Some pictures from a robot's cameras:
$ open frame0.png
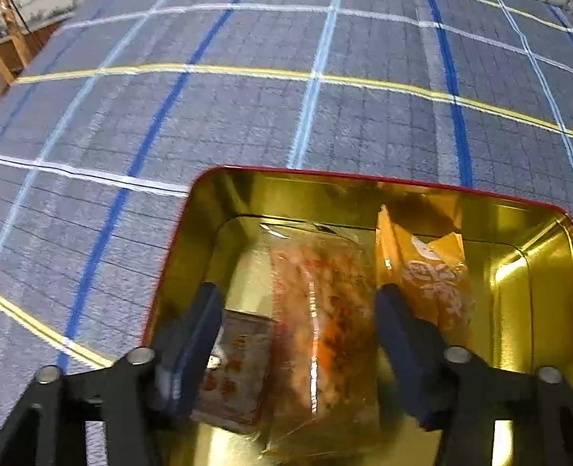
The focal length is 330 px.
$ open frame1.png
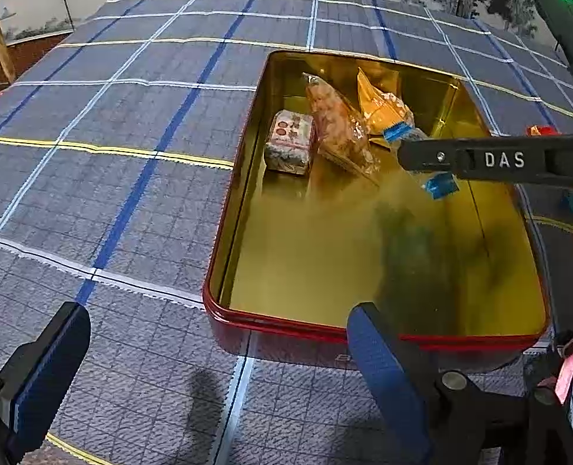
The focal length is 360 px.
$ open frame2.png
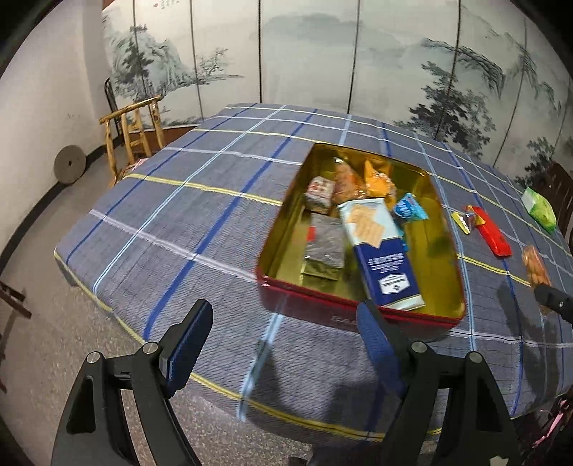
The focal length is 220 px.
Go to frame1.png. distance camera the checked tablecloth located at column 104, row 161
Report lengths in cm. 26
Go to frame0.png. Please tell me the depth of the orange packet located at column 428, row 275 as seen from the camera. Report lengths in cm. 12
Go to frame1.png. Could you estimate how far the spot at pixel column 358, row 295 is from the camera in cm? 21
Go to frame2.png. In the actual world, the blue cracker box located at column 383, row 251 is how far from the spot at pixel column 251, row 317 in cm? 13
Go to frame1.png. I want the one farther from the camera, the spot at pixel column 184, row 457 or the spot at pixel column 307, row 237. spot at pixel column 307, row 237
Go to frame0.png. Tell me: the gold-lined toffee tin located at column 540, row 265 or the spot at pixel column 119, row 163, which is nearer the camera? gold-lined toffee tin located at column 540, row 265
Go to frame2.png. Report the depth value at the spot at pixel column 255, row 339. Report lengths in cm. 17
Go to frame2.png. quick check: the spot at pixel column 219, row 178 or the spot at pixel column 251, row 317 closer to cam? spot at pixel column 251, row 317
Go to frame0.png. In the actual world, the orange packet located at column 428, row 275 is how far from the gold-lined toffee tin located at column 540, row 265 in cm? 7
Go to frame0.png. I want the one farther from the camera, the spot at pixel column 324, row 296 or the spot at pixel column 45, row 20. spot at pixel column 45, row 20
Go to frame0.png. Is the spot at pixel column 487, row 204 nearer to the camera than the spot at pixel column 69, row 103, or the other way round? spot at pixel column 487, row 204
